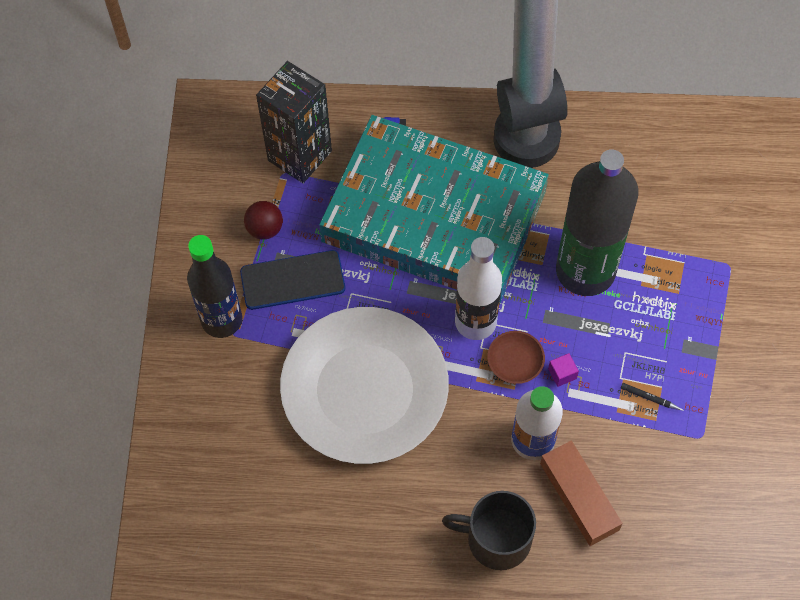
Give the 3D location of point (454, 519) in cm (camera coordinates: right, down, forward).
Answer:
(7.1, 28.5, 189.8)

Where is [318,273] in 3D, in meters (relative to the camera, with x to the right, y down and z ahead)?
(-0.118, -0.038, 2.115)

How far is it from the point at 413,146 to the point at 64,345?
120.8 centimetres

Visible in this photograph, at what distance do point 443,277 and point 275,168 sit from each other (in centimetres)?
31.9

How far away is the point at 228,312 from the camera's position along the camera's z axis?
6.627 ft

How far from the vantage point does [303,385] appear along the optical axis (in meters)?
2.04

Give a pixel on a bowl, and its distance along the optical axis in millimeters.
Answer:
(516, 357), 2061 millimeters

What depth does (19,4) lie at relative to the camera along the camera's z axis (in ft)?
11.26

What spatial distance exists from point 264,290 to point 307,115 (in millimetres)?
259

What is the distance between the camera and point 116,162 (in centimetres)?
324.8

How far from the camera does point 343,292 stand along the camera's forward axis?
6.918 ft

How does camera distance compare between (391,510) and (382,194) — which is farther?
(382,194)

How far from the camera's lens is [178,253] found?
2.14 meters

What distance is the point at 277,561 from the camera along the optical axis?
1.95 meters

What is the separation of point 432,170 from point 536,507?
51.4cm

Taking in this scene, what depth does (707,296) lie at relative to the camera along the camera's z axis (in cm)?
210.3

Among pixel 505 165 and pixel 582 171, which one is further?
pixel 505 165

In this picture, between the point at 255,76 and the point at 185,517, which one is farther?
the point at 255,76

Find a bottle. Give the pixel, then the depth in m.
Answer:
[478,292], 1.943 m
